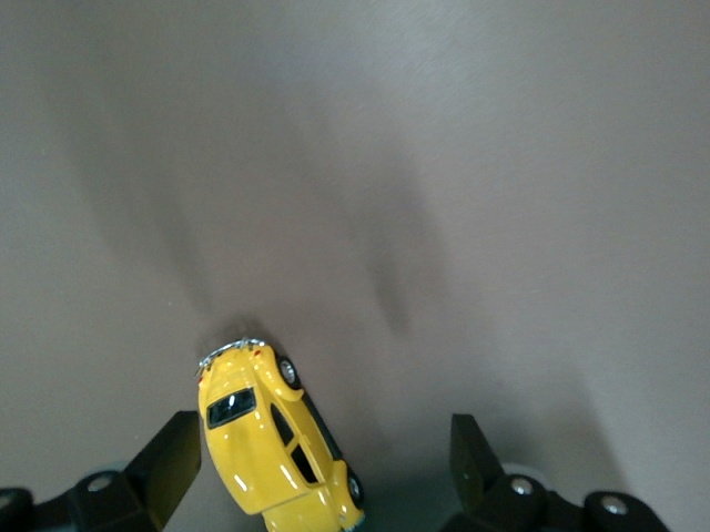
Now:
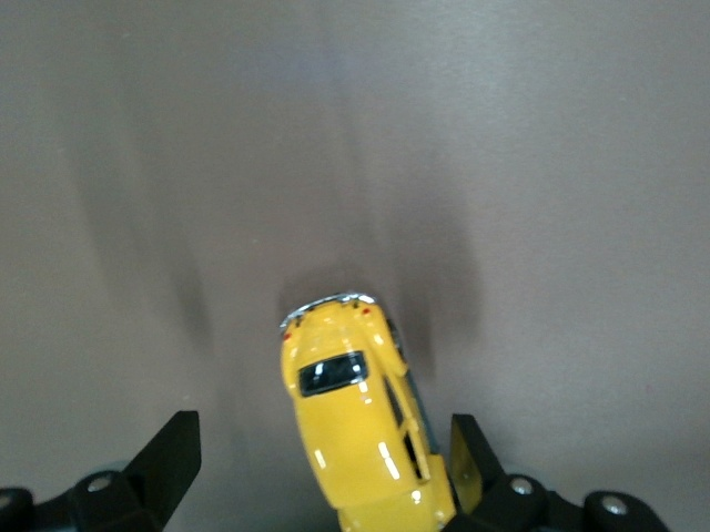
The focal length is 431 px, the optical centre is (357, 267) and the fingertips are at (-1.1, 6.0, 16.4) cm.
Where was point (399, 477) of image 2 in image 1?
[294, 484]
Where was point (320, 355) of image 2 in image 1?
[221, 394]
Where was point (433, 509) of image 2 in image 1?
[332, 505]
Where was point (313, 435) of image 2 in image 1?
[219, 458]
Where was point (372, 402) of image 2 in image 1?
[264, 427]
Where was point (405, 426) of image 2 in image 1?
[295, 442]
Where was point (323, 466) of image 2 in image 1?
[231, 480]
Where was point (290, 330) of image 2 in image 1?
[203, 374]
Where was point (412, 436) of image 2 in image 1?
[304, 449]
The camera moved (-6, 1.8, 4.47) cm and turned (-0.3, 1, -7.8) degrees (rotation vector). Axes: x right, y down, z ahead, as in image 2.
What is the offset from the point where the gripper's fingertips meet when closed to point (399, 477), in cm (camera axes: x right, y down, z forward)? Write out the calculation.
Match in image 1: (294, 484)
Lens distortion: small
With the camera's turn undone = (294, 484) rotated by (0.3, -1, 7.8) degrees = (258, 471)
Shift in x = 258 - 399 = -141 px
Pixels from centre = 258 - 357 = -99 px
Depth = (focal length * move right - pixels from centre * move ahead) / shift = (431 * (-6) - (-99) * 4.47) / (-141) = (-2586 - (-442.53)) / (-141) = -2143.47 / (-141) = 15.2 cm
Right of the camera = (x - centre x) * depth / focal length = (399 - 357) * 15.2 / 431 = 1.5 cm
Down from the camera = (y - centre y) * depth / focal length = (477 - 267) * 15.2 / 431 = 7.4 cm
From the fingertips = (right, down, depth) - fingertips = (1.5, 7.4, 15.2) - (-1.1, 6.0, 16.4) = (2.6, 1.4, -1.2) cm
Would the fingertips close on that exact spot? maybe
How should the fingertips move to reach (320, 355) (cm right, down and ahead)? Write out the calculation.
Match in image 1: (221, 394)
Lens distortion: small
With the camera's turn undone = (221, 394) rotated by (0.3, -1, 7.8) degrees = (197, 372)
Shift in x = 197 - 320 = -123 px
Pixels from centre = 197 - 357 = -160 px
Depth = (focal length * move right - pixels from centre * move ahead) / shift = (431 * (-6) - (-160) * 4.47) / (-123) = (-2586 - (-715.2)) / (-123) = -1870.8 / (-123) = 15.2 cm
Right of the camera = (x - centre x) * depth / focal length = (320 - 357) * 15.2 / 431 = -1.3 cm
Down from the camera = (y - centre y) * depth / focal length = (355 - 267) * 15.2 / 431 = 3.1 cm
From the fingertips = (right, down, depth) - fingertips = (-1.3, 3.1, 15.2) - (-1.1, 6.0, 16.4) = (-0.2, -2.9, -1.2) cm
Would the fingertips close on that exact spot? no
